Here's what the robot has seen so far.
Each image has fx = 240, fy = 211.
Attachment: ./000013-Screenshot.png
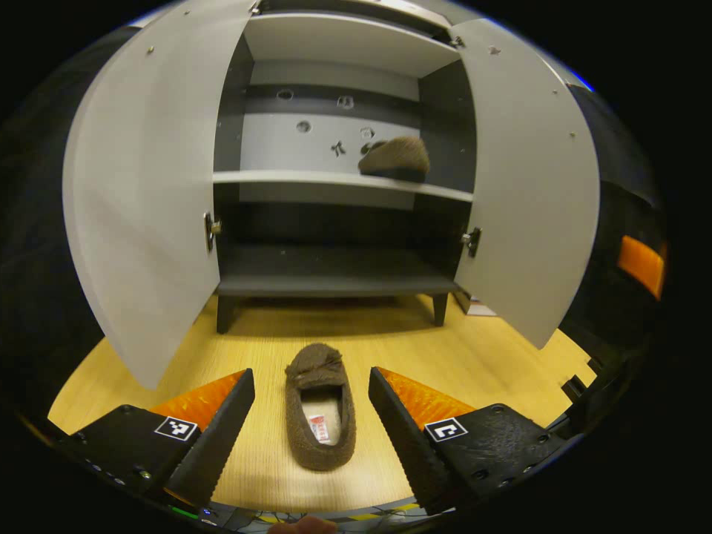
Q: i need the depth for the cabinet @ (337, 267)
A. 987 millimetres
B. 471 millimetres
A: B
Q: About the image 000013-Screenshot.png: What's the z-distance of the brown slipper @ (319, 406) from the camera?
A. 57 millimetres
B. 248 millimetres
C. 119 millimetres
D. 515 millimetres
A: B
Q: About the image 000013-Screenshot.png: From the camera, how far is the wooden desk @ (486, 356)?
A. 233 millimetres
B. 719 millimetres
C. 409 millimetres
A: C
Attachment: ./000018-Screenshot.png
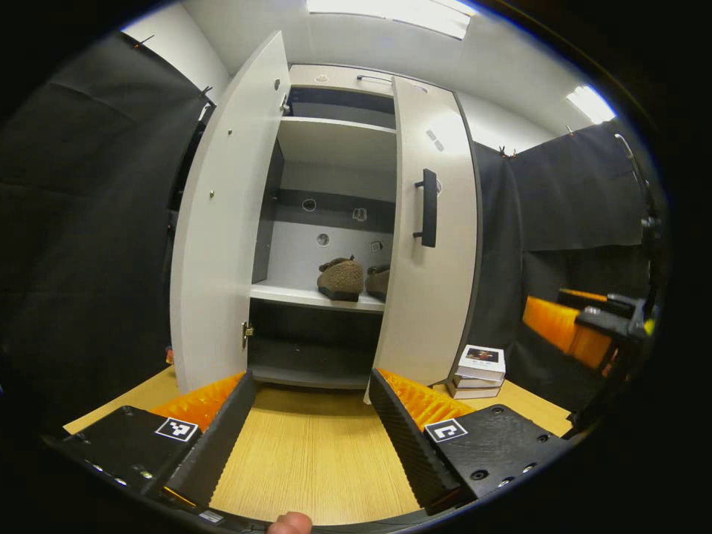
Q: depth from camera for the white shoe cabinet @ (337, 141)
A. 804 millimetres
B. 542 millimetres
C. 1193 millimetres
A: B
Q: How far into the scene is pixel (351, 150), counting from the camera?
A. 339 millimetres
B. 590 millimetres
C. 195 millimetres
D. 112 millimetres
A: B
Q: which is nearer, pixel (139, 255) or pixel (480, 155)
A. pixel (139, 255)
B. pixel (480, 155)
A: A
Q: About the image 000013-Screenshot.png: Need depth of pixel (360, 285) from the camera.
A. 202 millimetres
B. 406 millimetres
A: B
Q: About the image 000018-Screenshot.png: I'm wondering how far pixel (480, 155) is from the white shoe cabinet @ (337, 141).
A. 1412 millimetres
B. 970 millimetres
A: B
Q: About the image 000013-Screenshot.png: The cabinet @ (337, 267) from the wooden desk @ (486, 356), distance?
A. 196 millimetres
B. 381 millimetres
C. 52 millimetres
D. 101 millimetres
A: B
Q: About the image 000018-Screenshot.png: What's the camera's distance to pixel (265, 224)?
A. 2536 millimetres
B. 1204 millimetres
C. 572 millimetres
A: C
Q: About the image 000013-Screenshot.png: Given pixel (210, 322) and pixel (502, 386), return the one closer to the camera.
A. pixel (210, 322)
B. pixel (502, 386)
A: B
